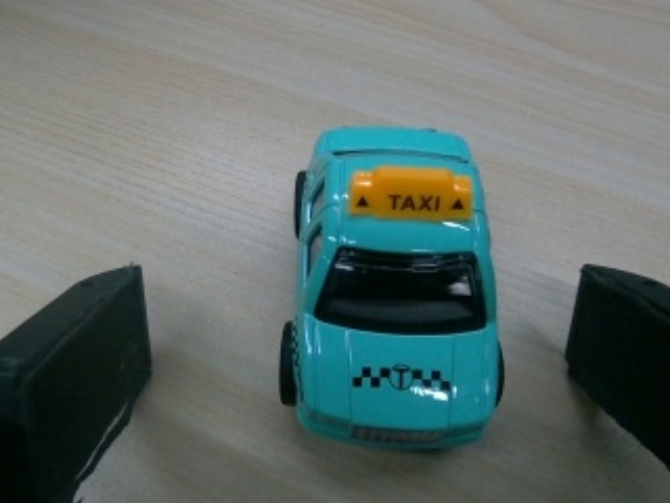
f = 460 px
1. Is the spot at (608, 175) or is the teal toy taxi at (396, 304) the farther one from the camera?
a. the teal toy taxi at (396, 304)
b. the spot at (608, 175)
b
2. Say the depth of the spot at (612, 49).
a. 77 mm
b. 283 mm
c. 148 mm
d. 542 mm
c
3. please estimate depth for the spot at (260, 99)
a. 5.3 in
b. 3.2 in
a
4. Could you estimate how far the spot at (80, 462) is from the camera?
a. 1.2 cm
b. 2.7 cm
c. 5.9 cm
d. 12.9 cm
c
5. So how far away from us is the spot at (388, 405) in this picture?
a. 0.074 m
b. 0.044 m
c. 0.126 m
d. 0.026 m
a
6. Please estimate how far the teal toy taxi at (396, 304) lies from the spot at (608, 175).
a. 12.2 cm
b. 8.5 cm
b
